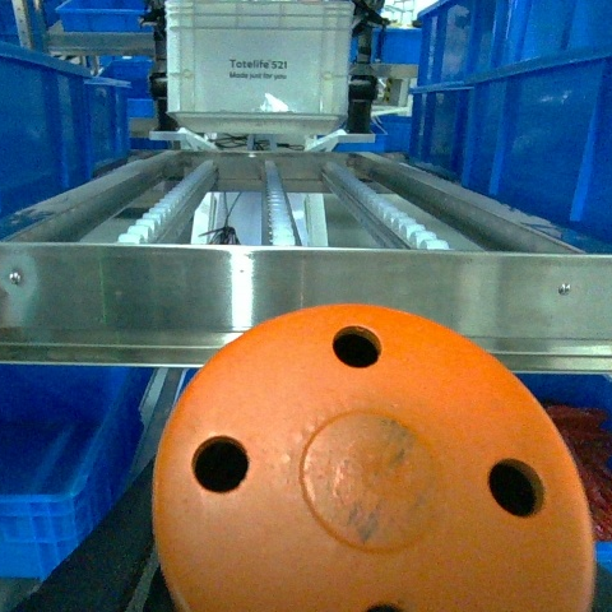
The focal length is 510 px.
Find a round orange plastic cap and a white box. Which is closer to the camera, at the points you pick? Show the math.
Round orange plastic cap: pixel (374, 466), depth ≈ 6.8 cm
White box: pixel (259, 65), depth ≈ 101.5 cm
Depths: 6.8 < 101.5
Answer: round orange plastic cap
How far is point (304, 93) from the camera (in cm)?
103.6
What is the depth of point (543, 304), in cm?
38.0
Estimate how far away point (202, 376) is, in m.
0.077
